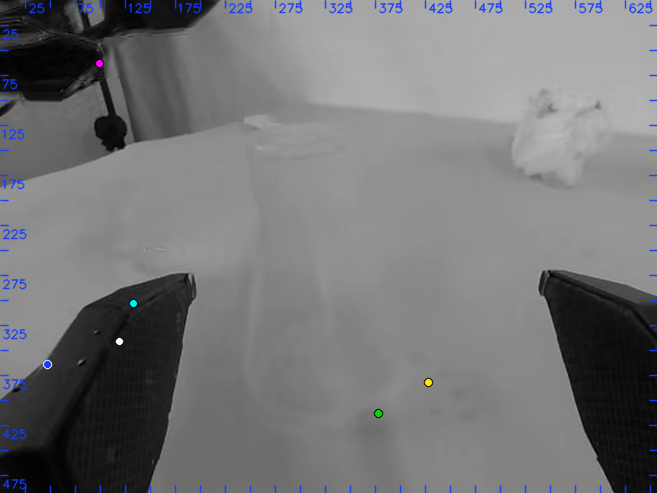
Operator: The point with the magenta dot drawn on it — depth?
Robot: Its depth is about 257 mm.
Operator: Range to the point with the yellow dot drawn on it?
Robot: I'd say 262 mm.
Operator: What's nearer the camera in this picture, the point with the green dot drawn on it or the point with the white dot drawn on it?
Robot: That's the point with the white dot drawn on it.
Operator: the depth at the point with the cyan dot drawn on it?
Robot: The point with the cyan dot drawn on it sits about 79 mm away.
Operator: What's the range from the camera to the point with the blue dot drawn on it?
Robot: It's 66 mm away.
